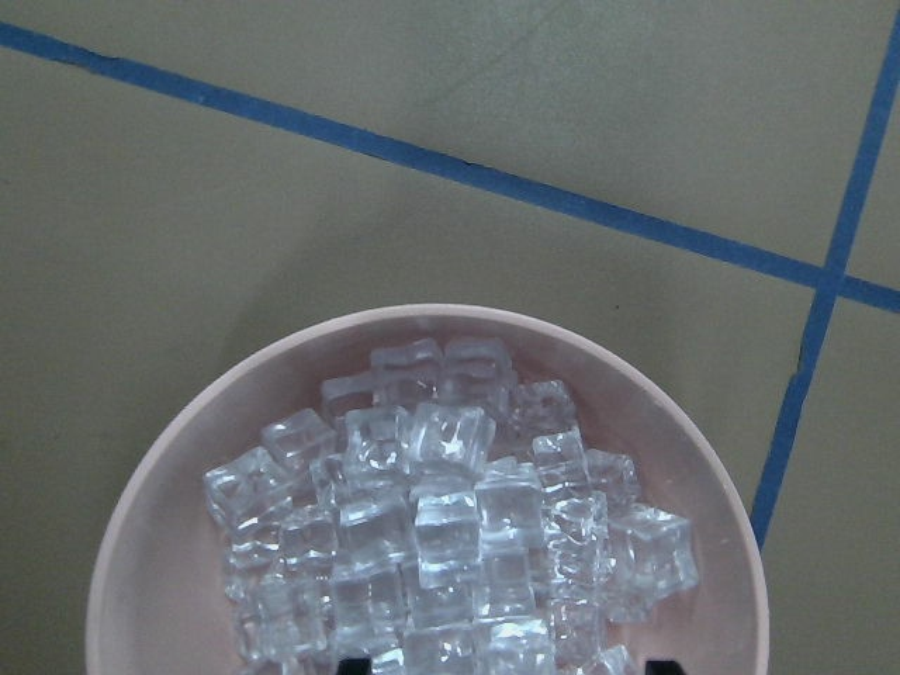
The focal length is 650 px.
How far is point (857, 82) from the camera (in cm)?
29.3
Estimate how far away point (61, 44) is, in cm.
28.1
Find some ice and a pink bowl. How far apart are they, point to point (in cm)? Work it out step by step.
Ice: at (404, 371), depth ~ 22.7 cm
Pink bowl: at (158, 608), depth ~ 21.7 cm
Offset across the image ~ 11.3 cm
Depth offset = 22.7 - 21.7 = 1.0 cm
Distance = sqrt(offset across the image**2 + depth offset**2) = sqrt(11.3**2 + 1.0**2) = 11.3 cm
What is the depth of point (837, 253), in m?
0.295
